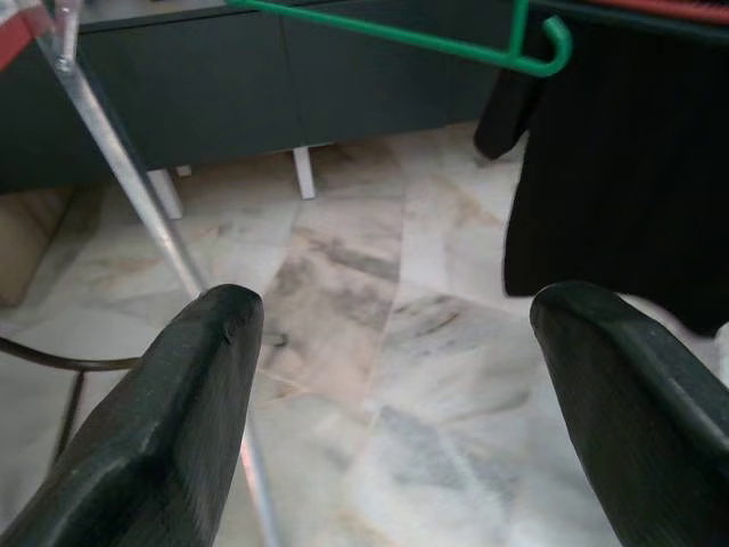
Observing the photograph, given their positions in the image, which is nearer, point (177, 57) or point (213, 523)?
point (213, 523)

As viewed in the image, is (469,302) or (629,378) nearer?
(629,378)

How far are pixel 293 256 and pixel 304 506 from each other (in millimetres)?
581

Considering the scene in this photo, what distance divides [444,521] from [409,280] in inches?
19.99

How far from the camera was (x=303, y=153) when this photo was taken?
118.9 cm

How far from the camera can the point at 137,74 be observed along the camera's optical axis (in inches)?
35.97

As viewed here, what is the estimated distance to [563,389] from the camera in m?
0.090

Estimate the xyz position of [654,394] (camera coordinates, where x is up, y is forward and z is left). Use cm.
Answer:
(-1.7, 6.3, -3.9)

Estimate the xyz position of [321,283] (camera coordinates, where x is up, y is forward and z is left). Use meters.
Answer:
(-0.023, 1.059, 0.114)

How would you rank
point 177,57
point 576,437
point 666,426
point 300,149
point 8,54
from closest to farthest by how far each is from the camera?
point 666,426 < point 576,437 < point 8,54 < point 177,57 < point 300,149

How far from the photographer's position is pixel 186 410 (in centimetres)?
6.1

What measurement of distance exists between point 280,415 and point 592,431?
32.05 inches

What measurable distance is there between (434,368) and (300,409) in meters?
0.265

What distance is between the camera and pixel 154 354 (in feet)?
0.227

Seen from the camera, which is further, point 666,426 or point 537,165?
point 537,165

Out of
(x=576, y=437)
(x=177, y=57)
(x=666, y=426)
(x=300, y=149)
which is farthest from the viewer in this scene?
(x=300, y=149)

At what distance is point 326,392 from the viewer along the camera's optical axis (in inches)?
33.92

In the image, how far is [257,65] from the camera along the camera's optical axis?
3.113ft

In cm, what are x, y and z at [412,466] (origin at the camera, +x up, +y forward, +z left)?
(-32.0, 75.8, -6.8)

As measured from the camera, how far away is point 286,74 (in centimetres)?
97.3

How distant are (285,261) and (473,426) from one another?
578 mm

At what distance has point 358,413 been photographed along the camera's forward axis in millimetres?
830

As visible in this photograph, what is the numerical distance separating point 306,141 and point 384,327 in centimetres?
48.3
